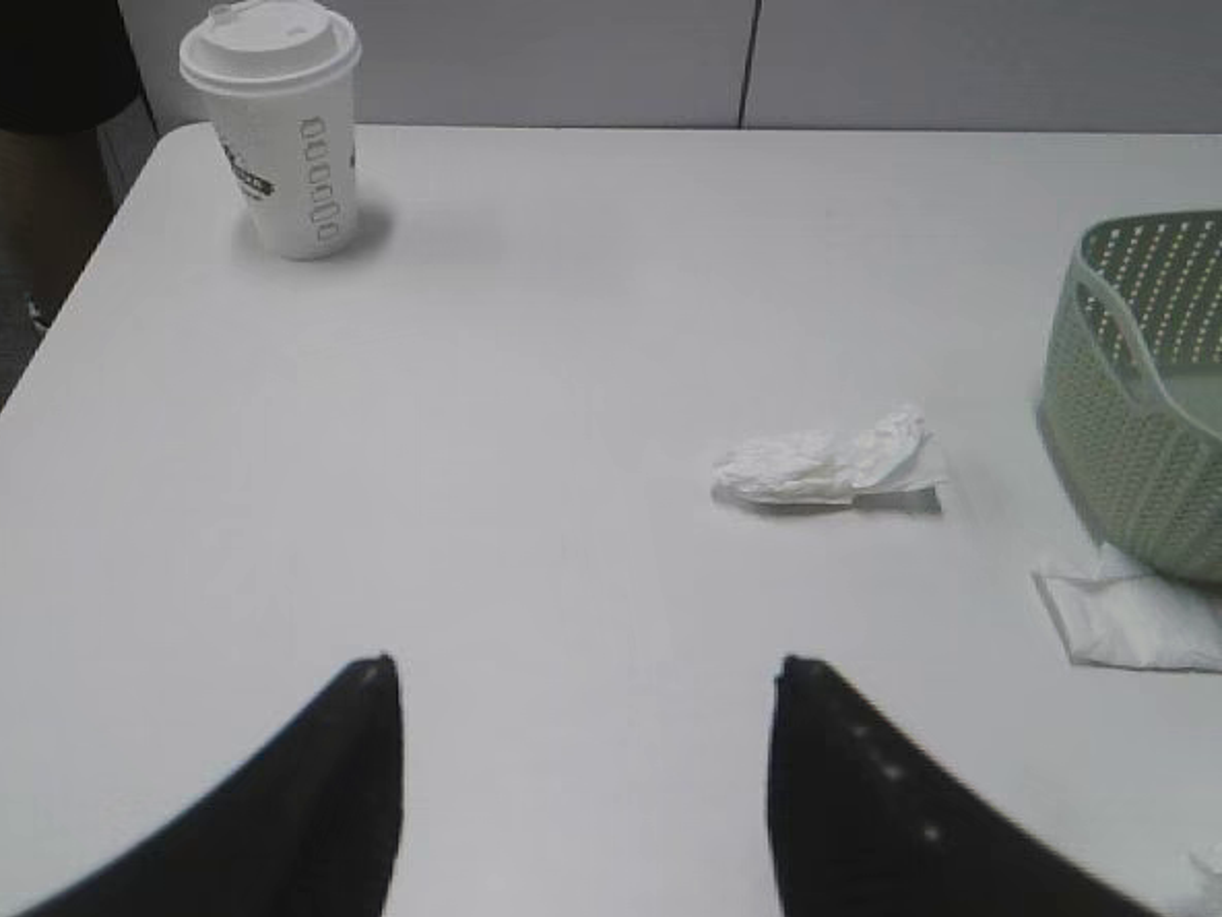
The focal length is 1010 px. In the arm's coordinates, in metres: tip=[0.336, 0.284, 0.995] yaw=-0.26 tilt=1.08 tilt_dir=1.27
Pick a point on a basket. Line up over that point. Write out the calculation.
Basket: pixel (1132, 381)
Going straight down, the gripper lands: below the image
Offset right in the image: about 0.233 m
Offset up in the image: about 0.241 m
Image right, in the arm's axes = (cos(yaw), sin(yaw)) = (cos(-0.26), sin(-0.26)) = (0.966, -0.257)
Image up, in the arm's axes = (-sin(yaw), cos(yaw)) = (0.257, 0.966)
Move = offset right * image right + offset up * image up = 0.233 * (0.966, -0.257) + 0.241 * (0.257, 0.966) = (0.287, 0.173) m
Goal = tip + move = (0.336, 0.284) + (0.287, 0.173) = (0.623, 0.457) m
Distance to move = sqrt(0.287^2 + 0.173^2) = 0.335 m
Lined up to begin with (within 0.02 m)? 0.335 >= 0.02, so no
